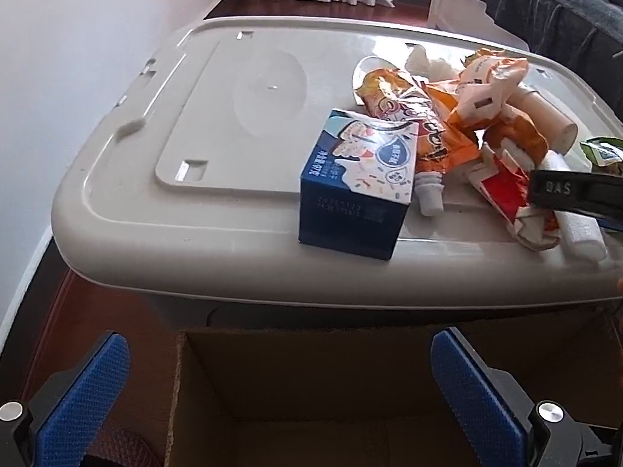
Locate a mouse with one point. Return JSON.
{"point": null}

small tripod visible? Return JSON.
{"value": false}

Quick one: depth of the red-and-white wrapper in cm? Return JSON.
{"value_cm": 21.4}

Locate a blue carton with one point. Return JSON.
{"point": [358, 184]}

